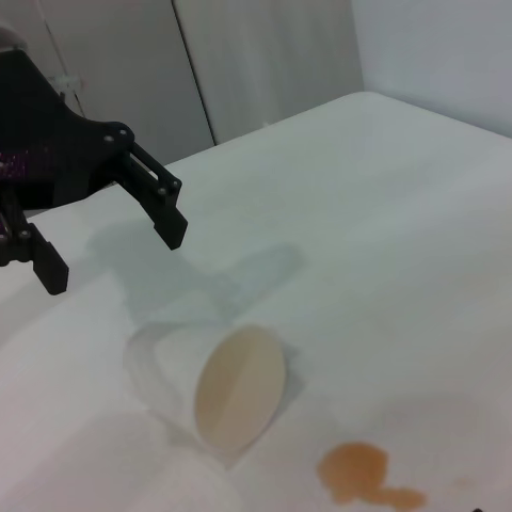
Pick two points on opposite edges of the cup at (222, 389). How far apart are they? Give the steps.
Real size ~ 10.5 cm
Edge pixels: (135, 392), (282, 388)
Size in pixels = sqrt((282 - 135)**2 + (392 - 388)**2) = 147 px
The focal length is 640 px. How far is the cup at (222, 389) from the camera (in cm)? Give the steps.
Distance = focal length * real size / size in pixels = 640 * 10.5 / 147 = 45.7 cm
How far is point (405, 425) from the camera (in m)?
0.377
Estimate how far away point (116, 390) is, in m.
0.455
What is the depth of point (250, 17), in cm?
128.7
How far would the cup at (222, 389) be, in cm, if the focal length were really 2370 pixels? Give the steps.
Distance = focal length * real size / size in pixels = 2370 * 10.5 / 147 = 169.3 cm
